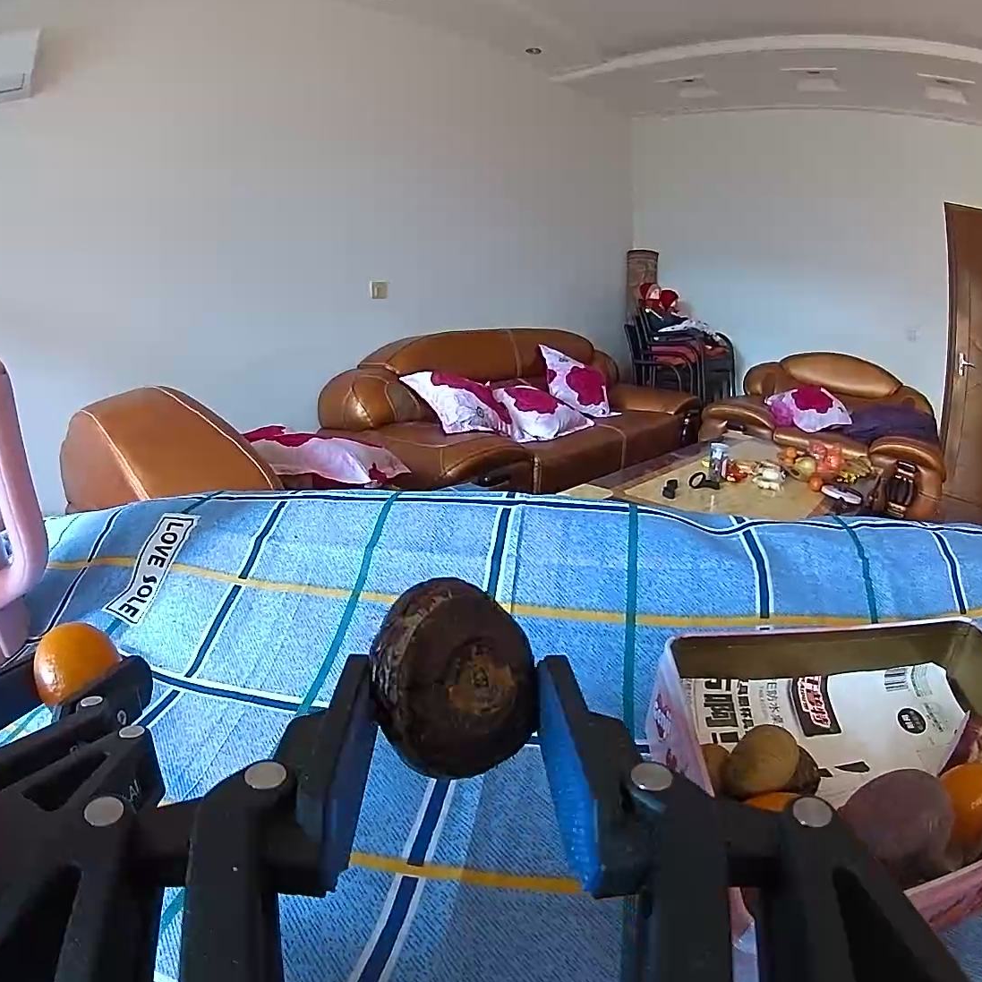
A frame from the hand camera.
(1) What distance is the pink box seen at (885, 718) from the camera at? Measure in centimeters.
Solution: Around 20.3 cm.
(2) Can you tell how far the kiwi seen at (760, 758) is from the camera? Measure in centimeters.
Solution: Around 15.9 cm.
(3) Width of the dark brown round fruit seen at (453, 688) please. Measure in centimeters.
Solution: Around 3.3 cm.
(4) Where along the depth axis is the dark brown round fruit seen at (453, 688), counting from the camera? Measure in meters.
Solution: Around 0.106 m.
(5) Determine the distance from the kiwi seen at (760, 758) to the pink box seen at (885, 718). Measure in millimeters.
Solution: Around 123 mm.
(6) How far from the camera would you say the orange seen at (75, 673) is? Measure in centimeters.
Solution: Around 14.5 cm.
